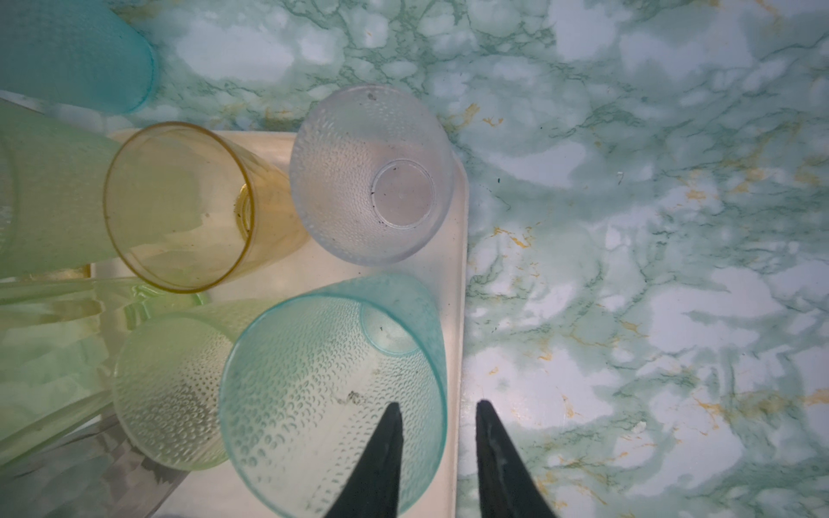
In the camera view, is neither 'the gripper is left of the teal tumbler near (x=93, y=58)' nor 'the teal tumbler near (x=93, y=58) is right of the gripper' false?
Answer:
no
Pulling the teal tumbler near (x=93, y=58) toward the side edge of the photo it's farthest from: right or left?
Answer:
right
